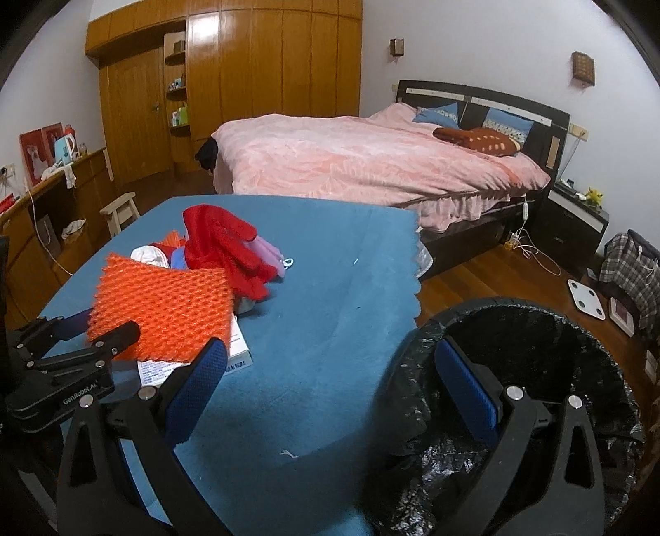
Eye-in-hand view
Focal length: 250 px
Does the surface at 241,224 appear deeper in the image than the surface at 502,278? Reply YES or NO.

NO

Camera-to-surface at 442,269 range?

43.1 inches

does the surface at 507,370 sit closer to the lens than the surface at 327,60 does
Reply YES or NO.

YES

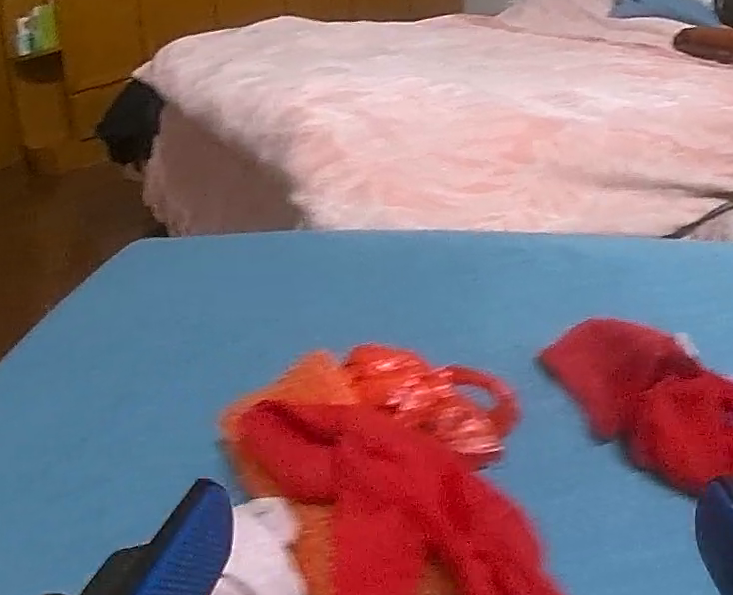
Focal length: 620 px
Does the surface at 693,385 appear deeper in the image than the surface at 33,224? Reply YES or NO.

NO

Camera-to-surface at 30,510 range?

10.5 inches

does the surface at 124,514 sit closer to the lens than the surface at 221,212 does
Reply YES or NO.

YES

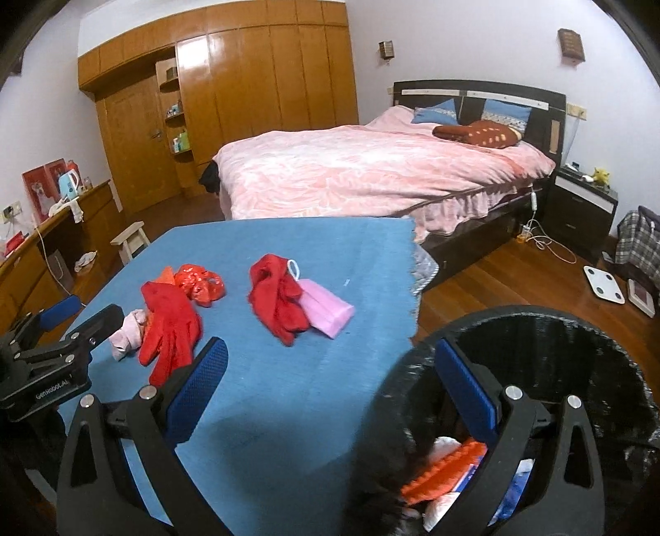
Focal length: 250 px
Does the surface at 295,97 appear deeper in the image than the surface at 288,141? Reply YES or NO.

YES

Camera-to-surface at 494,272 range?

40.8 inches

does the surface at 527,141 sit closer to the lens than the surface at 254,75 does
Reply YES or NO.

YES

